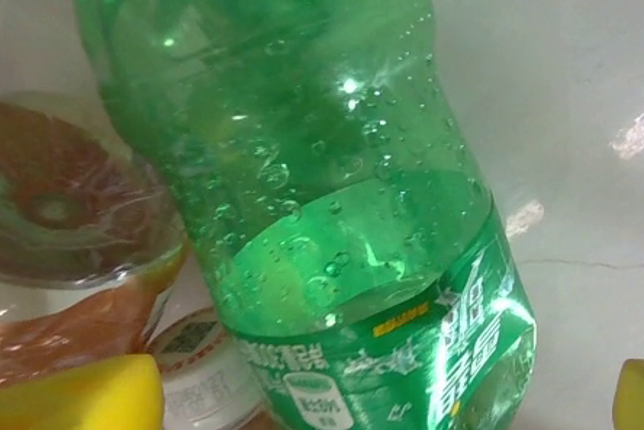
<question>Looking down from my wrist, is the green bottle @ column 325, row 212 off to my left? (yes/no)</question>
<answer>yes</answer>
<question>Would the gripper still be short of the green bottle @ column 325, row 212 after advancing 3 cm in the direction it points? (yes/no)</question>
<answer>no</answer>
